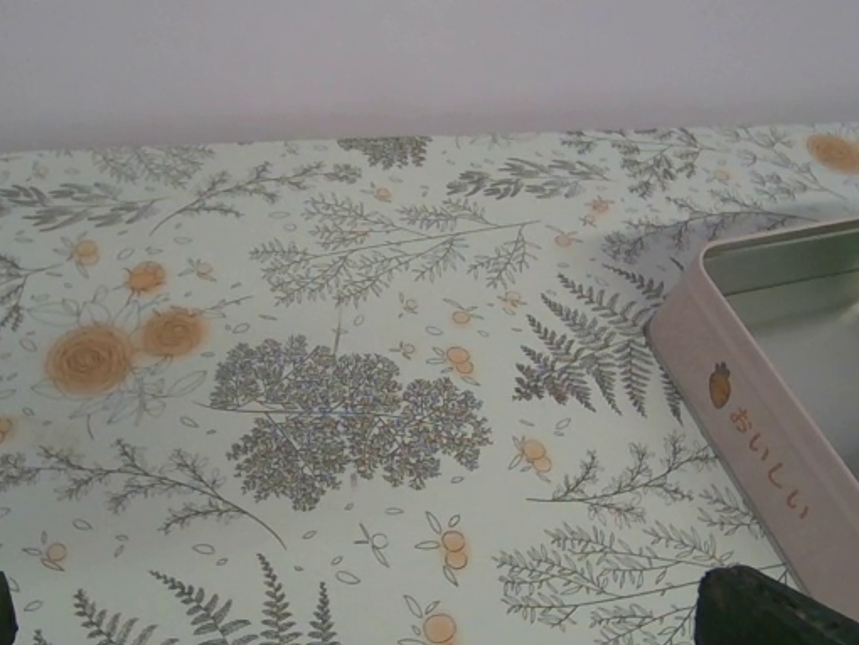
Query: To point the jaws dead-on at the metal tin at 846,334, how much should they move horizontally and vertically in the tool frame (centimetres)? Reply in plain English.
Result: The sideways and vertical offset from the gripper's axis to the metal tin at 846,334 is 27.2cm to the right and 8.8cm down.
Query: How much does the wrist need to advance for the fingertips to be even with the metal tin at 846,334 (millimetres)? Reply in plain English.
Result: Depth-wise, along the approach, the metal tin at 846,334 lies in front of the fingers by 292mm.
